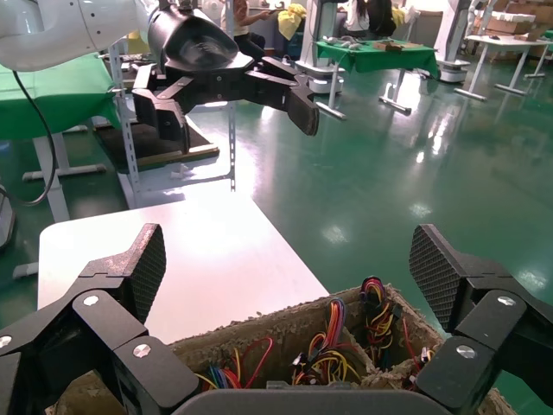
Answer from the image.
Find the distance between point (x=337, y=213) and point (x=467, y=144). In m, please.
Around 1.70 meters
I'd like the distance from the camera to point (x=371, y=365). In m, please.
Around 0.40 meters
How much farther than point (x=337, y=213) is point (x=467, y=144) from the camera, in m?
Around 0.98 meters
Of point (x=10, y=46) and point (x=484, y=163), is the latter farther from the camera?
Yes
What's the depth of point (x=244, y=111) in this frame, in m?
Around 3.77 meters
Estimate the distance that separates point (x=371, y=365) and point (x=244, y=111). In m, please.
Around 3.57 meters
Is point (x=473, y=94) out past 6 meters from the camera?
No
How far is point (x=484, y=163) located from point (x=10, y=46), in m?
Around 3.21 meters
